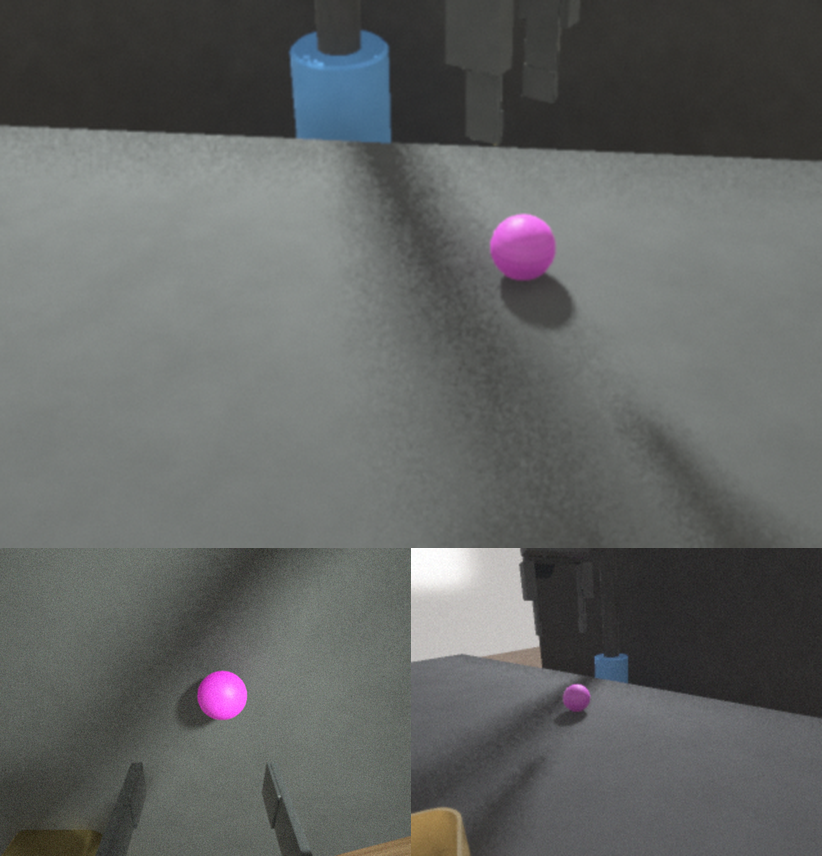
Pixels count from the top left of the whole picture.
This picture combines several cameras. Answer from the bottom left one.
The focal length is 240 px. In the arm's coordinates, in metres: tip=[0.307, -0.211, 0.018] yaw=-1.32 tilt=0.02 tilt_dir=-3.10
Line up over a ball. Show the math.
Ball: pixel (221, 695)
Going straight down, the gripper lands at: (205, 698)
Error right in the image ~ 0.013 m
Error up in the image ~ 0.005 m
Image right, in the arm's axes = (cos(yaw), sin(yaw)) = (cos(-1.32), sin(-1.32)) = (0.248, -0.969)
Image up, in the arm's axes = (-sin(yaw), cos(yaw)) = (0.969, 0.248)
Move = error right * image right + error up * image up = 0.013 * (0.248, -0.969) + 0.005 * (0.969, 0.248) = (0.008, -0.011) m
New position = tip + move = (0.307, -0.211) + (0.008, -0.011) = (0.315, -0.222) m
Length of the move = sqrt(0.008**2 + (-0.011)**2) = 0.014 m
Lined up already (within 0.02 m)? 0.014 < 0.02, so yes
